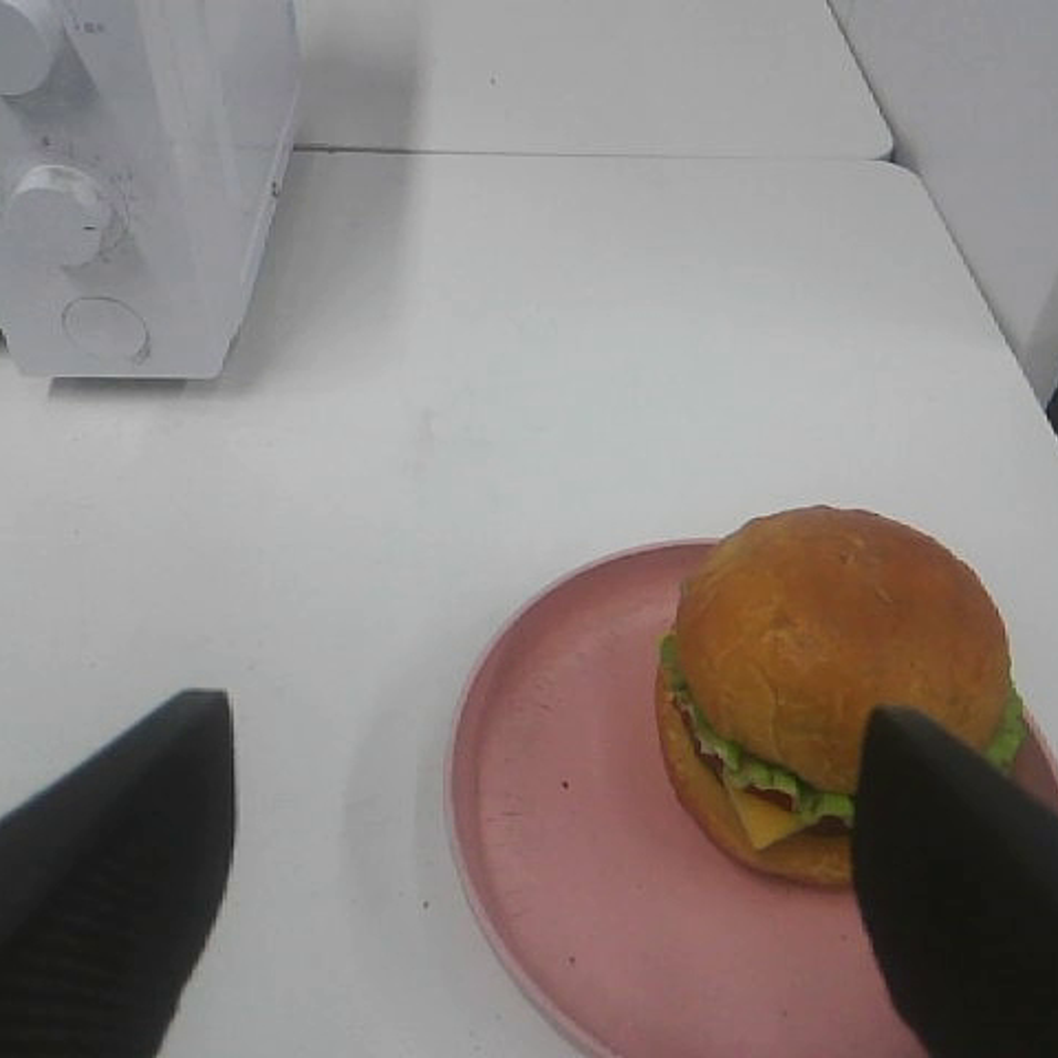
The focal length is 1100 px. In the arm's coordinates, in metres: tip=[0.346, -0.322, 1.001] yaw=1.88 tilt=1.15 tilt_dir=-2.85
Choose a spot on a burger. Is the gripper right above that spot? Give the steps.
Burger: at (836, 688)
Going straight down, the gripper lands: below the picture
Gap right in the picture ~ 0.088 m
Gap up in the picture ~ 0.118 m
Picture right, in the arm's axes = (cos(yaw), sin(yaw)) = (cos(1.88), sin(1.88)) = (-0.304, 0.953)
Picture up, in the arm's axes = (-sin(yaw), cos(yaw)) = (-0.953, -0.304)
Move = gap right * picture right + gap up * picture up = 0.088 * (-0.304, 0.953) + 0.118 * (-0.953, -0.304) = (-0.139, 0.048) m
Target = tip + move = (0.346, -0.322) + (-0.139, 0.048) = (0.207, -0.274) m
Distance to move = sqrt((-0.139)**2 + 0.048**2) = 0.147 m
Lined up (within 0.02 m)? 0.147 >= 0.02, so no
